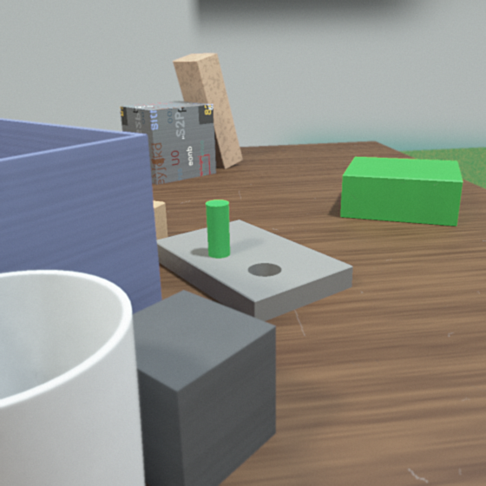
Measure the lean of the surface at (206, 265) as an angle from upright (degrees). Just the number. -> 90
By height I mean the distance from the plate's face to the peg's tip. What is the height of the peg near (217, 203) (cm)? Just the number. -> 2.8
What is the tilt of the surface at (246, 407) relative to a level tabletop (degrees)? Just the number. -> 90
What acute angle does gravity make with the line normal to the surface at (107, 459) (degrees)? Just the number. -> 88
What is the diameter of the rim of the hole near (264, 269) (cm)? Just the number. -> 1.7
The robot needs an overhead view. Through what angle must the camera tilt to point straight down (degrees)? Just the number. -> 69
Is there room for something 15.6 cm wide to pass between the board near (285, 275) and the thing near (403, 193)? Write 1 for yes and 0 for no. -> 0
